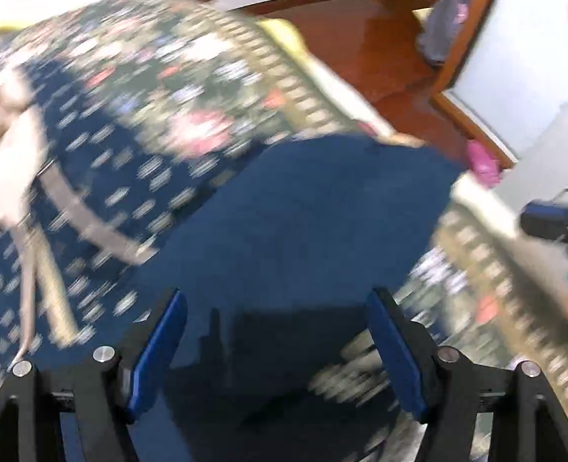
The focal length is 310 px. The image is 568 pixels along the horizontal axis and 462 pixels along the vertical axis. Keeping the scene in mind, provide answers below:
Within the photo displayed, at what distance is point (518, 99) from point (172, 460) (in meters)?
1.30

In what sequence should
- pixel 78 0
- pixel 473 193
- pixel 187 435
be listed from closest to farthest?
pixel 187 435 < pixel 473 193 < pixel 78 0

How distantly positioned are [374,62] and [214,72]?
1.24 metres

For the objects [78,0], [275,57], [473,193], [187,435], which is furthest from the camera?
[78,0]

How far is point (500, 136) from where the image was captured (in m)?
0.97

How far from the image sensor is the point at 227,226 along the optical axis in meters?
0.19

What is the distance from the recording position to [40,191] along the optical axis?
15.9cm

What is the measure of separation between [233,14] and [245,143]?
0.29m

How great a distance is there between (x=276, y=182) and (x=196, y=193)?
57mm

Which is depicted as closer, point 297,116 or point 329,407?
point 329,407

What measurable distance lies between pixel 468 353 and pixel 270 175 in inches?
7.62

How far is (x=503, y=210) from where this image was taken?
266 mm

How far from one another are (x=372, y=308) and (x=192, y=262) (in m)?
0.12

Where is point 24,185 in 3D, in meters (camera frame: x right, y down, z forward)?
(-0.225, -0.036, 0.194)

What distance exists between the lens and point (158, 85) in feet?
0.94

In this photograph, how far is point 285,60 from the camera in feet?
1.07

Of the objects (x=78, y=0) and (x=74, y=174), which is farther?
(x=78, y=0)

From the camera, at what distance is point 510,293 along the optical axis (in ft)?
0.67

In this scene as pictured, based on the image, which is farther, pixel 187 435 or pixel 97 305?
pixel 97 305

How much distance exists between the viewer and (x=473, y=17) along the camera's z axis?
0.72m

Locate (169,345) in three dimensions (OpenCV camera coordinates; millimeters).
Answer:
(-38, 39, 93)

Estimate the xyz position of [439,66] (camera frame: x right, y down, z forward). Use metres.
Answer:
(0.798, -0.816, 1.250)

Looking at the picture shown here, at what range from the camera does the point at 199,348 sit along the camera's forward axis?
16.2 cm
